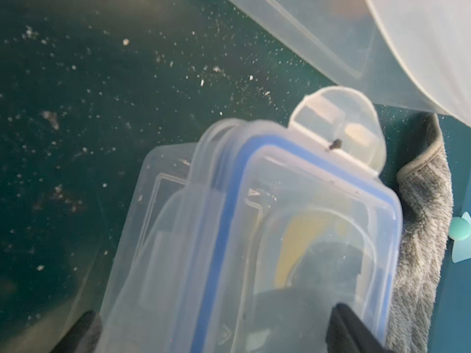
the grey cloth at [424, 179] forward separation from the fingertips along the tool axis = 15.6 centimetres
fingertip-to-grey cloth lateral offset = Right: 16.9 centimetres
